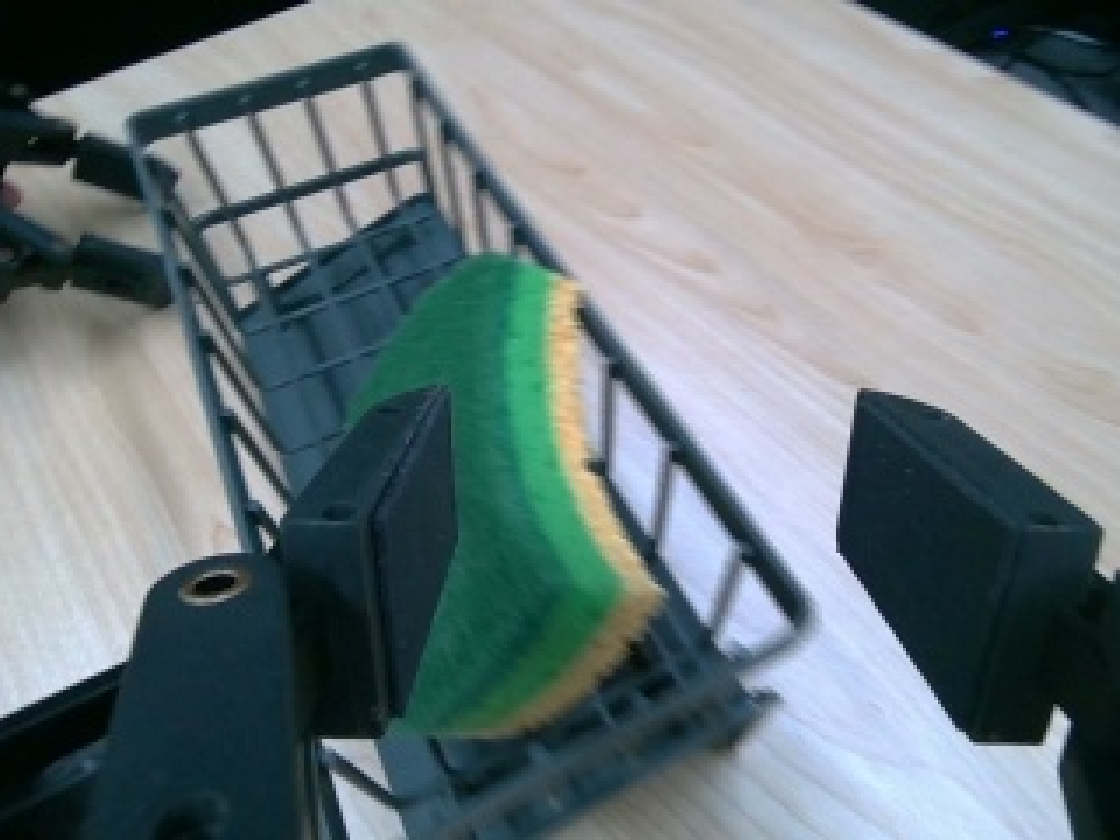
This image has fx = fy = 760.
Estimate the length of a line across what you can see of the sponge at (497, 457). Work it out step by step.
Physical size ~ 10.2 cm
Edges: (464, 263), (544, 722)
Size in the image = sqrt((544 - 464)**2 + (722 - 263)**2) = 466 px
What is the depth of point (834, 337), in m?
0.312
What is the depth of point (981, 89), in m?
0.416
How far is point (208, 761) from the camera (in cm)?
4.9
